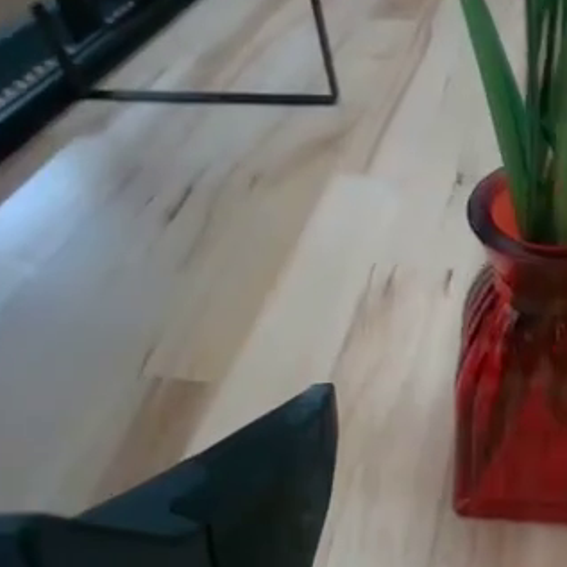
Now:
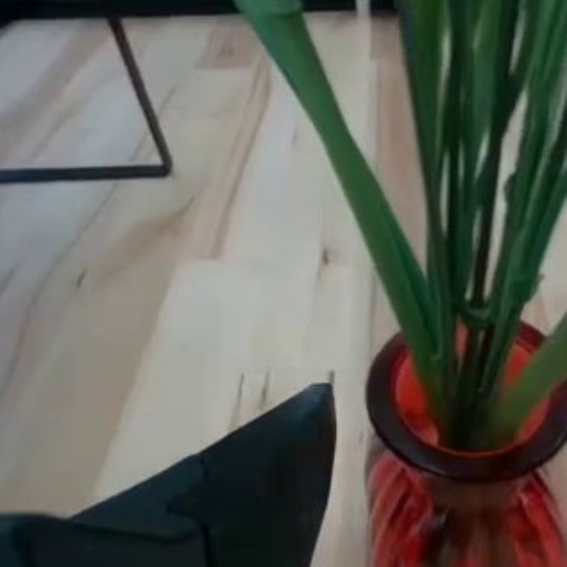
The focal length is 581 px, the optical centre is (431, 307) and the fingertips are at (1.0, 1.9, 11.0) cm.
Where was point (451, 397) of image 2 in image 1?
[533, 210]
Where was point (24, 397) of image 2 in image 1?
[203, 262]
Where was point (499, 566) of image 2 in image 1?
[561, 399]
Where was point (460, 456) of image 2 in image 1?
[536, 246]
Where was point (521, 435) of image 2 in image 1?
out of view
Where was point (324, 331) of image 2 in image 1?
[450, 237]
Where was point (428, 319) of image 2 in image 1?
[523, 147]
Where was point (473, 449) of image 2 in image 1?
[546, 243]
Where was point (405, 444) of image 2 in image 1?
[496, 239]
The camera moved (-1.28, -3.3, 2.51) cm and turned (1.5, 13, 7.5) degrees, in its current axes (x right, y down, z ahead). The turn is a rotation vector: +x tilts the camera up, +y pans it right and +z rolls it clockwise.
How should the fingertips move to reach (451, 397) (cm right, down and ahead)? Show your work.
Match in image 1: (533, 210)
Lens distortion: small
Corrected for the turn = (533, 210) rotated by (-1.5, -13, -7.5) degrees = (388, 223)
Disparity in y = 223 - 397 = -174 px
Pixels from centre = 223 - 307 = -84 px
Depth = (focal length × move down - pixels from centre × move ahead) / disparity = (581 × (-3.3) - (-84) × 2.51) / (-174) = (-1917.3 - (-210.84)) / (-174) = -1706.46 / (-174) = 9.8 cm
Right of the camera = (x - centre x) × depth / focal length = (451 - 431) × 9.8 / 581 = 0.3 cm
Down from the camera = (y - centre y) × depth / focal length = (397 - 307) × 9.8 / 581 = 1.5 cm
From the fingertips = (right, down, depth) - fingertips = (0.3, 1.5, 9.8) - (1.0, 1.9, 11.0) = (-0.7, -0.4, -1.2) cm
Between the fingers? yes
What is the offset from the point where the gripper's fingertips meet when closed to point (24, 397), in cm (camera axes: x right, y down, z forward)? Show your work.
Match in image 1: (203, 262)
Lens distortion: small
Corrected for the turn = (203, 262) rotated by (-1.5, -13, -7.5) degrees = (30, 316)
Disparity in y = 316 - 397 = -81 px
Pixels from centre = 316 - 307 = 9 px
Depth = (focal length × move down - pixels from centre × move ahead) / disparity = (581 × (-3.3) - 9 × 2.51) / (-81) = (-1917.3 - 22.59) / (-81) = -1939.89 / (-81) = 23.9 cm
Right of the camera ≈ -16.9 cm
Down from the camera ≈ 3.8 cm
From the fingertips = (right, down, depth) - fingertips = (-16.9, 3.8, 23.9) - (1.0, 1.9, 11.0) = (-17.9, 1.9, 12.9) cm
Between the fingers? no
